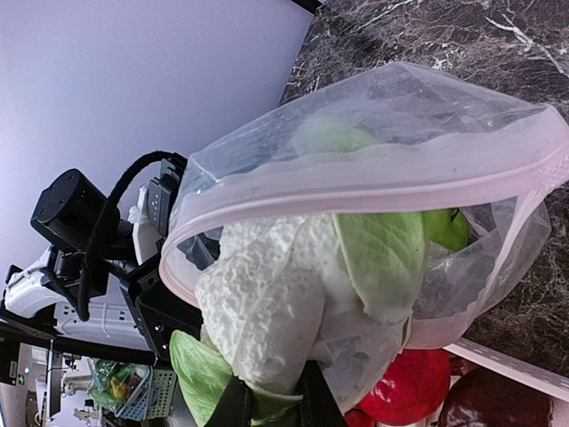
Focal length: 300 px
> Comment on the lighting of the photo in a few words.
Bright overall, with darker areas near the edges
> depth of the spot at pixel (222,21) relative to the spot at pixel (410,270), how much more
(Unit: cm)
51cm
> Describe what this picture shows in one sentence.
A gripper is at a pale, crinkled leafy vegetable by the mouth of a translucent bag with a pinkish rim, with red items below and another robot arm at the left.
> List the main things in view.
Translucent bag, leafy vegetable, red items, robot arm, basket, dark marbled surface
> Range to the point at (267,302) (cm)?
8cm
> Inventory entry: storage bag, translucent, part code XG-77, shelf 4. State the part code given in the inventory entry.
XG-77
